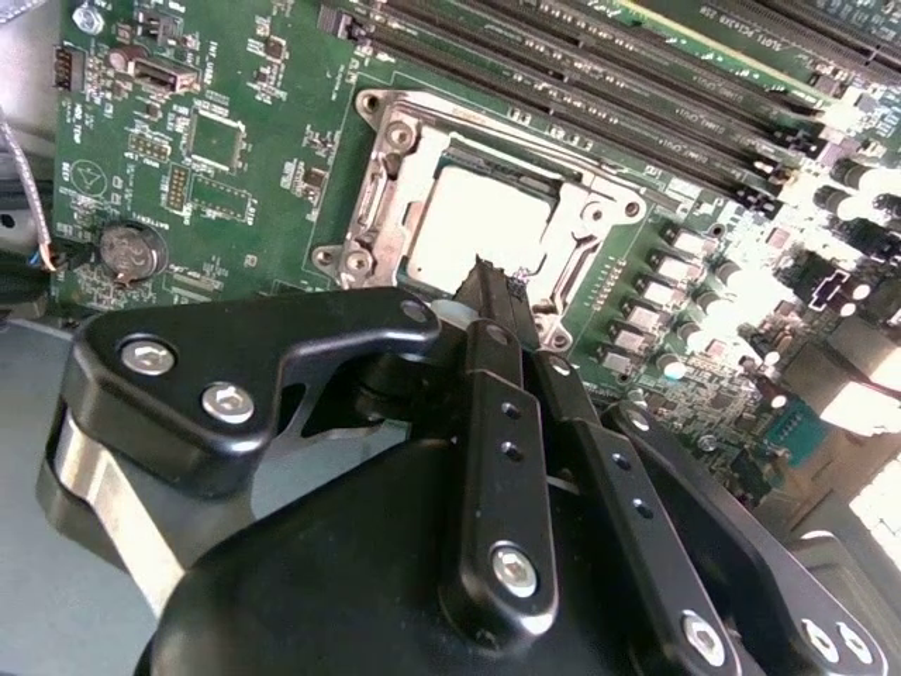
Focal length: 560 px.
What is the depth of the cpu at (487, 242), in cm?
19.3
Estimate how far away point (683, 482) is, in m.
0.103
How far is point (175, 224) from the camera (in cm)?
19.9
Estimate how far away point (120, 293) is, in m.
0.213
